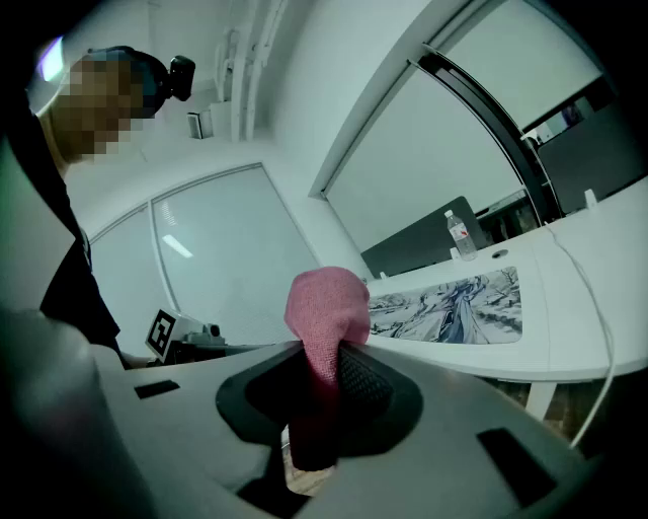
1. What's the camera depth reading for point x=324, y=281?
0.4 ft
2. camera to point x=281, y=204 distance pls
4.6 ft
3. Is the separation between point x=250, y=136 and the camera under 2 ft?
no
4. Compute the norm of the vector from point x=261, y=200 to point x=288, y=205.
0.9 ft
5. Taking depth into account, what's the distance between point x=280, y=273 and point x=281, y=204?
2.3 ft
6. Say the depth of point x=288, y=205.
4.6 ft
